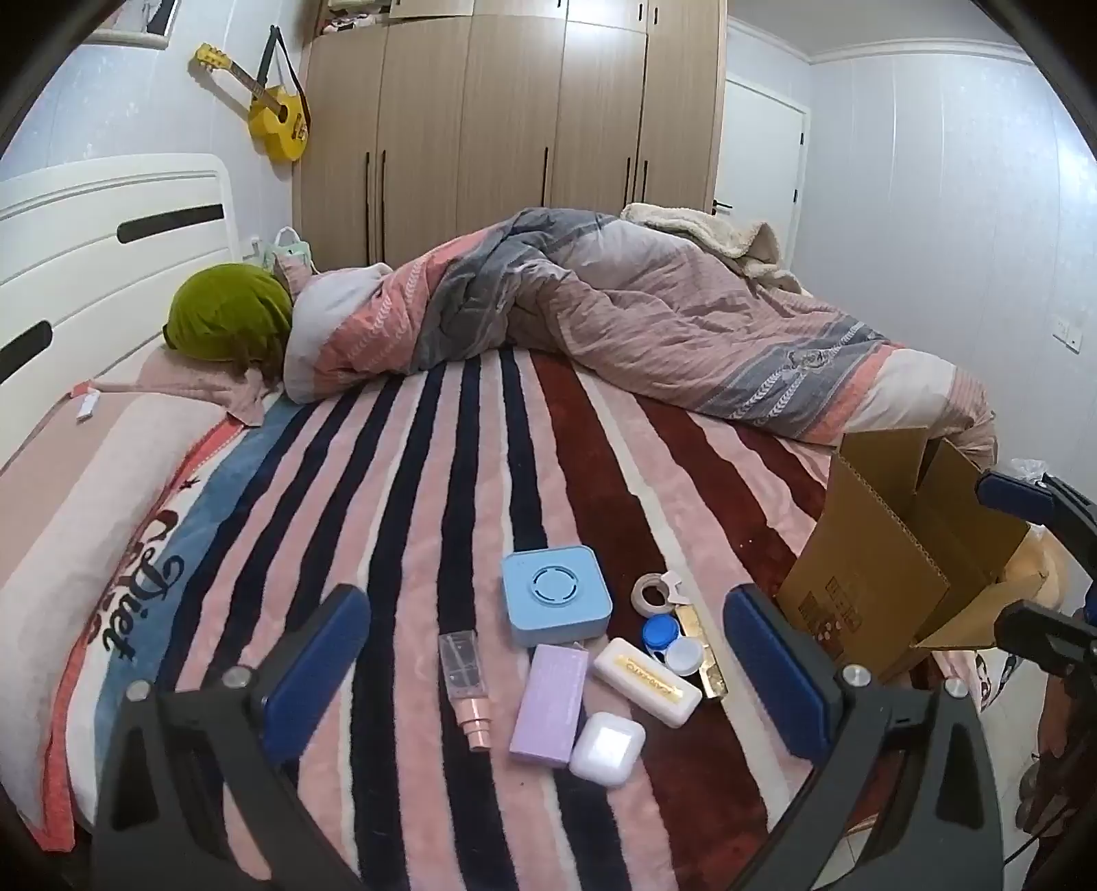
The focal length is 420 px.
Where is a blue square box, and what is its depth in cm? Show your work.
Position in the image: (554, 589)
Opposite edges: (506, 601), (608, 590)
Span in pixels = √((608 - 506)² + (601 - 590)²) = 103 px
Actual span ≈ 8.1 cm
Depth = focal length · actual span / span in pixels = 420 · 8.1 / 103 = 33.0 cm
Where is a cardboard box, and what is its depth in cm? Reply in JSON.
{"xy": [900, 564], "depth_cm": 18.0}
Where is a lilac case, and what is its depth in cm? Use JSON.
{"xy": [550, 706], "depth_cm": 24.2}
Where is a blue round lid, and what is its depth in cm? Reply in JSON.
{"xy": [660, 629], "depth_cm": 31.0}
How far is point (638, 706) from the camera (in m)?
0.263
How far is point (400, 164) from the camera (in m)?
1.534
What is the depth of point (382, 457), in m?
0.511
